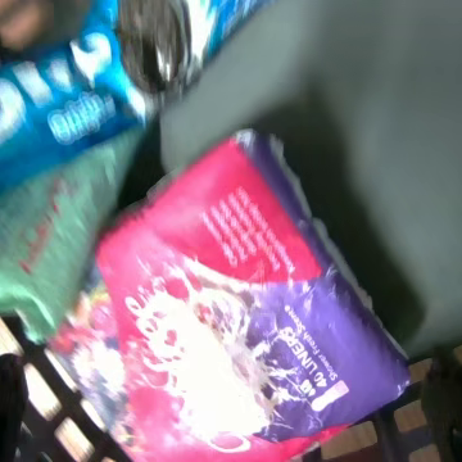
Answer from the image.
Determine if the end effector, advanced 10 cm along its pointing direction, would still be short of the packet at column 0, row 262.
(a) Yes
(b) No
b
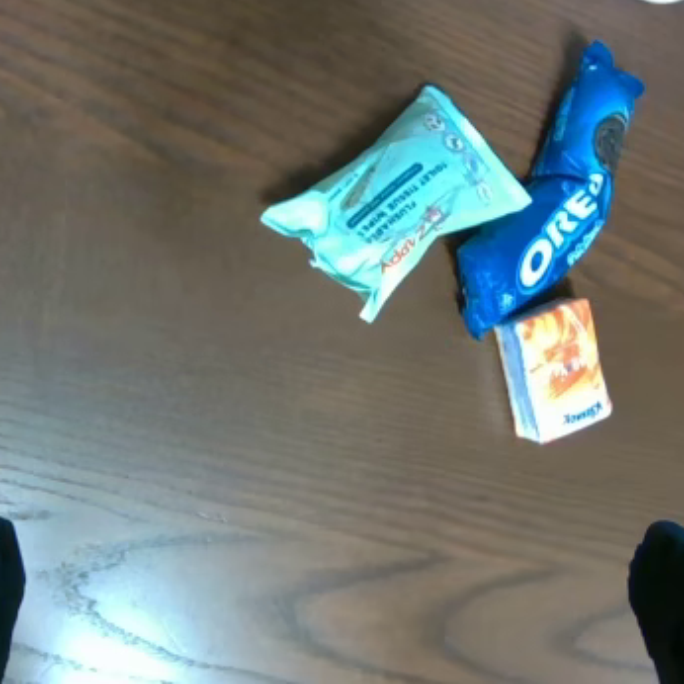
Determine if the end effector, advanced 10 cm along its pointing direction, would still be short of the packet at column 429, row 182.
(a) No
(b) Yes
b
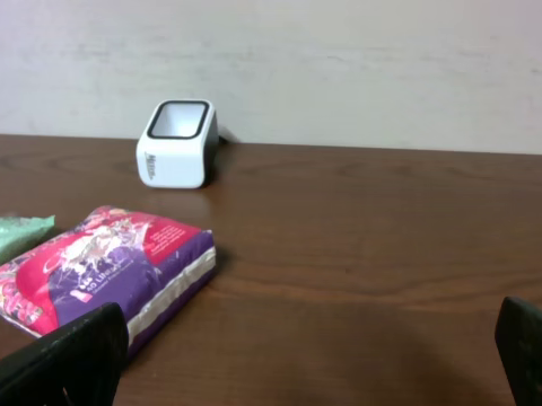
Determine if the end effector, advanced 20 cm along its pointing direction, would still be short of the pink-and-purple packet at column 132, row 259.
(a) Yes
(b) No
b
